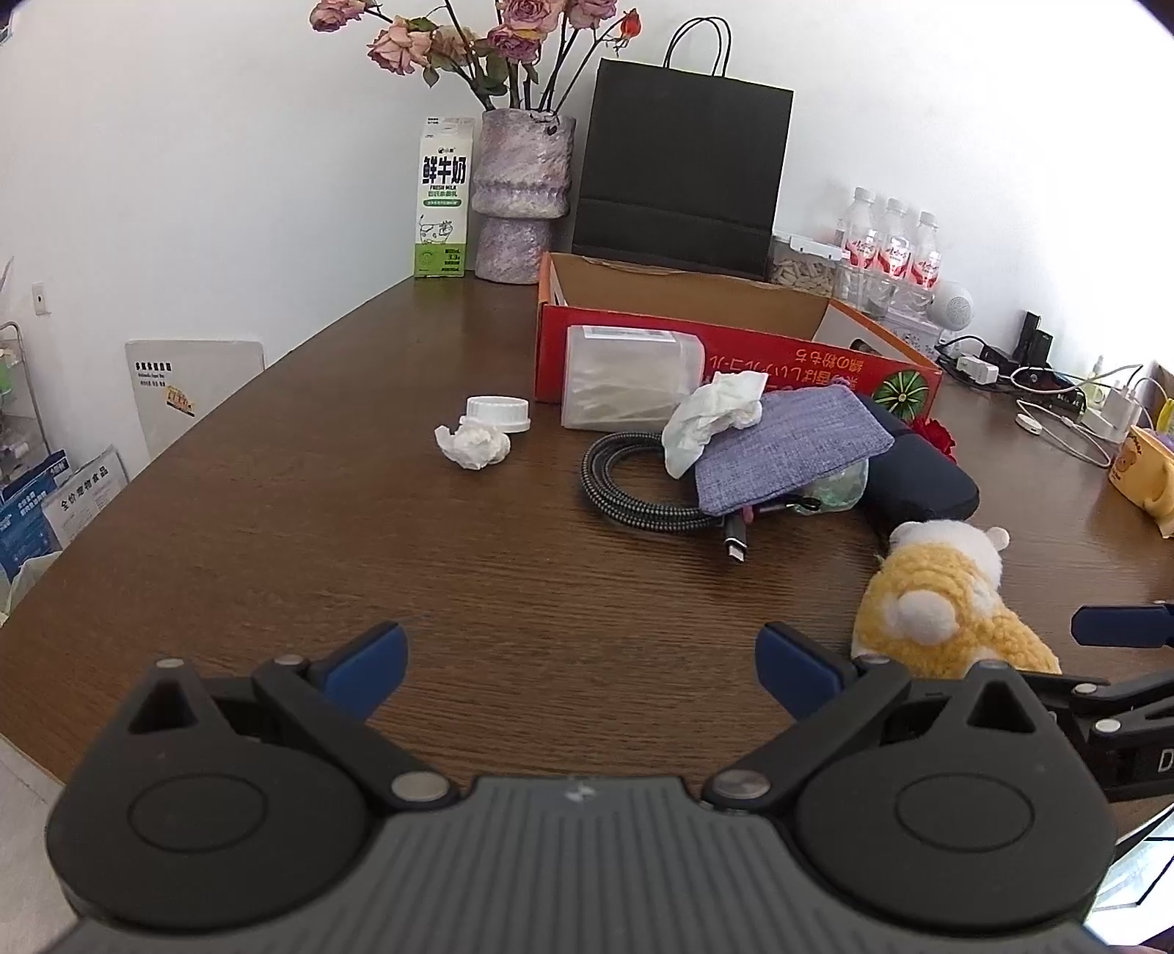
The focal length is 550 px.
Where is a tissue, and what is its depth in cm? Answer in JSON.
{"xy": [727, 402], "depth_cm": 28.2}
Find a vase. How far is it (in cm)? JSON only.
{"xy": [523, 153], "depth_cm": 59.5}
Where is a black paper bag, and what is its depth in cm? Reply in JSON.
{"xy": [682, 160], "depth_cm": 59.8}
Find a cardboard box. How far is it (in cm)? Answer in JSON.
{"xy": [629, 296], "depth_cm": 55.2}
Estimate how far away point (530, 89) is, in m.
0.593
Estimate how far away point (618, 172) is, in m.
0.615
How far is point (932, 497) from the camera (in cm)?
26.9
